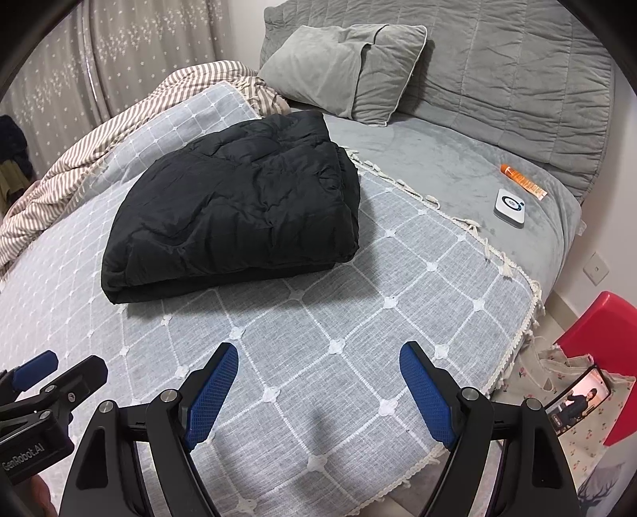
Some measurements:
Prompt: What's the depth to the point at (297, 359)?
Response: 8.9 in.

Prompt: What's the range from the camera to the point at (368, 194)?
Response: 15.2 in.

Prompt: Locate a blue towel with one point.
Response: Not visible.

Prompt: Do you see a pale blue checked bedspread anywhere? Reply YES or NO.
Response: YES.

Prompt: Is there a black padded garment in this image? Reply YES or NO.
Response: YES.

